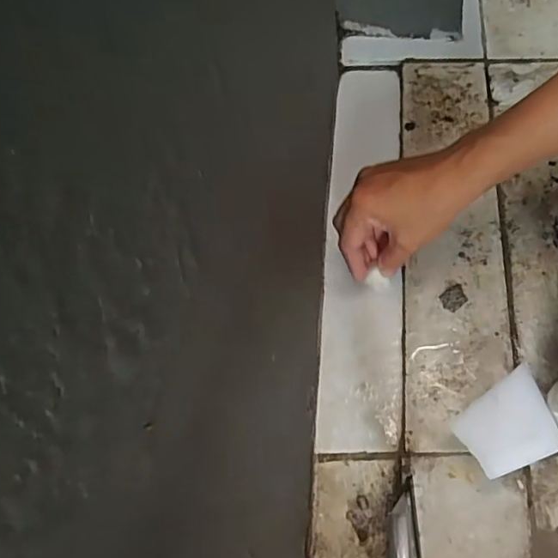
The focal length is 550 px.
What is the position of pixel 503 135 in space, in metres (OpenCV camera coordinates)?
(0.158, -0.100, 0.358)

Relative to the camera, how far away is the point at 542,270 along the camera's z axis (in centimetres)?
43.5

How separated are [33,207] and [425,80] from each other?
500mm

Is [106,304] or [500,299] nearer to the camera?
[106,304]

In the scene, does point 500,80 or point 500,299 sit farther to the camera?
point 500,80

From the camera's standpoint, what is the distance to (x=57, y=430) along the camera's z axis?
14.5 centimetres

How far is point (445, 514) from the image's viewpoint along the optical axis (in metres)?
0.376

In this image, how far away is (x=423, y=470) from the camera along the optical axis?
15.44 inches

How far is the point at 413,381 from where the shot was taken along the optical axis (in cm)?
42.1

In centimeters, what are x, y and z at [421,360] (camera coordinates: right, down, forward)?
(11.8, 6.6, 43.0)

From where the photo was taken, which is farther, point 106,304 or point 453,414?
point 453,414

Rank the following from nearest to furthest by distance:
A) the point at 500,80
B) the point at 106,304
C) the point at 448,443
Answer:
the point at 106,304 < the point at 448,443 < the point at 500,80

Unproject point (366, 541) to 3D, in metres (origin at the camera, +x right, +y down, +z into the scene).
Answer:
(0.066, 0.187, 0.391)

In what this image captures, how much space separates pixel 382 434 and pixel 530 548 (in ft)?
0.434

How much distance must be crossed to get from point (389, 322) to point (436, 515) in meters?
0.154

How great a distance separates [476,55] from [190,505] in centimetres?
52.4

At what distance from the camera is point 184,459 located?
21.1 cm

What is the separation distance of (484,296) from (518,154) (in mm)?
130

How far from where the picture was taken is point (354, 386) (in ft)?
1.450

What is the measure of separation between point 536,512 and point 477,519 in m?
0.043

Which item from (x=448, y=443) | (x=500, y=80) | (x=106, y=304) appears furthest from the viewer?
(x=500, y=80)

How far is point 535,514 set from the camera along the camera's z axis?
359mm

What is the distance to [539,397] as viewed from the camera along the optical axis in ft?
1.207
